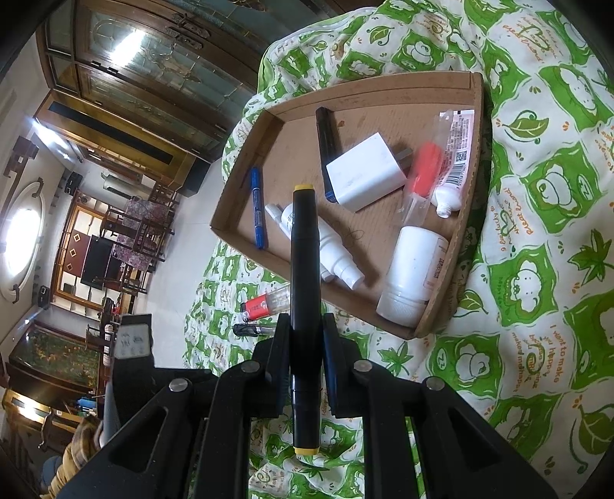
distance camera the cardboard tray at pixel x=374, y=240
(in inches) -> approx. 7.1 in
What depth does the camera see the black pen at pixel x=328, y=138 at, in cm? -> approx. 23.2 cm
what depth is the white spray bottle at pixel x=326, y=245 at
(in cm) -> approx. 18.2 cm
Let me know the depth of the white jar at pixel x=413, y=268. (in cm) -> approx. 12.7 cm
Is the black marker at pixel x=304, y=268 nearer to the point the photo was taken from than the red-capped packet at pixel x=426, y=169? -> yep
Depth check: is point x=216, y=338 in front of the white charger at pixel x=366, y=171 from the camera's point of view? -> nope
